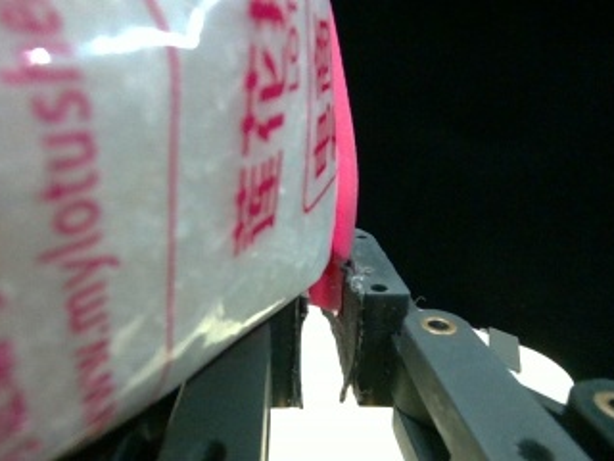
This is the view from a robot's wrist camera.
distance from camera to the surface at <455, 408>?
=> approximately 57 mm
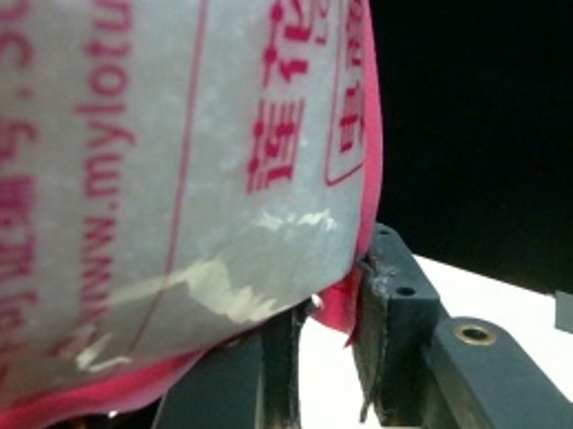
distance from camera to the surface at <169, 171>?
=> approximately 50 mm
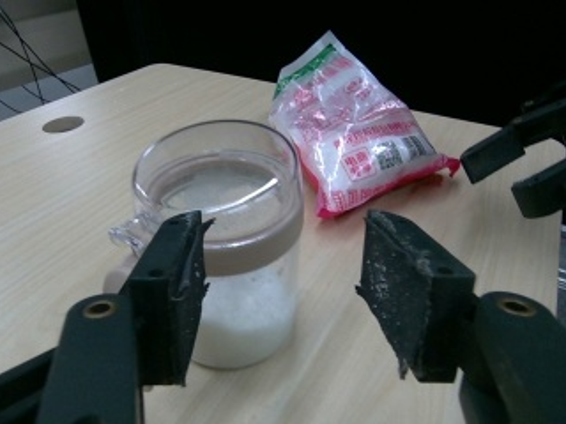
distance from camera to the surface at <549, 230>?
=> approximately 307 mm
